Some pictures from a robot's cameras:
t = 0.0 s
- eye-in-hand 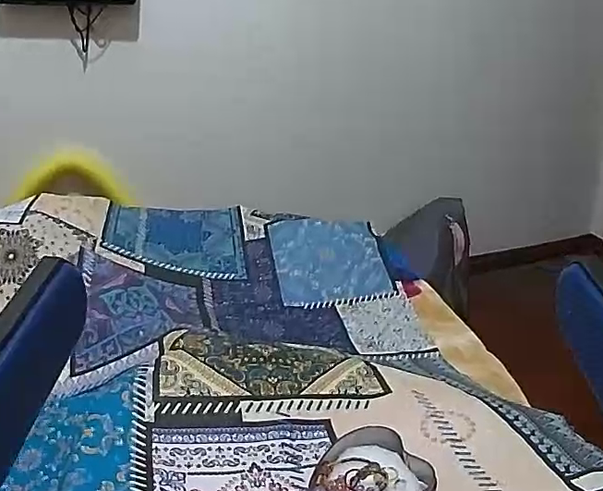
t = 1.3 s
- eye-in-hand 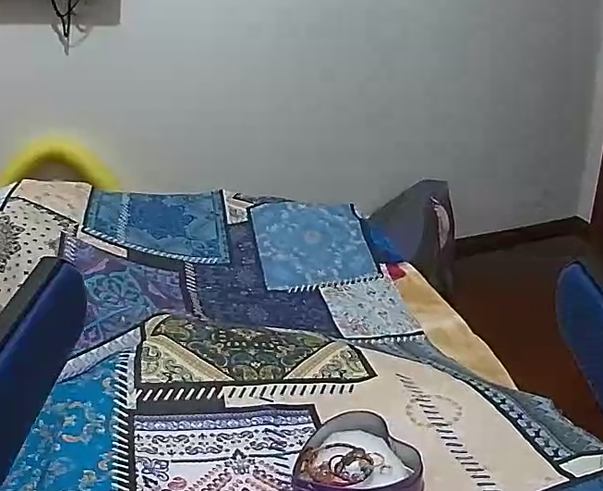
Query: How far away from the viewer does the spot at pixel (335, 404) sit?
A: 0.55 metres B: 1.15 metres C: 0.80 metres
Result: A
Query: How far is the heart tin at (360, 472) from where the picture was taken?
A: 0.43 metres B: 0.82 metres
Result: A
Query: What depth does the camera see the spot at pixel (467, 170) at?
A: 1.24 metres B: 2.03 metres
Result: B
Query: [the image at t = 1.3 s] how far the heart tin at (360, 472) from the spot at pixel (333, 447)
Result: 0.04 metres
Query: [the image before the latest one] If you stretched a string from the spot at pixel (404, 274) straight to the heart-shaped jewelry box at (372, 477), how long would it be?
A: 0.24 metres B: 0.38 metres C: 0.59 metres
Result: C
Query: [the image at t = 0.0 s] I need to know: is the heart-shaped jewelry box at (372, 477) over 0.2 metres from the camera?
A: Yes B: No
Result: A
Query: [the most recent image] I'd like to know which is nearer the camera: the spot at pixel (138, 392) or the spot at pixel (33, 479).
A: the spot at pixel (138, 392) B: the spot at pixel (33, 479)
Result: B
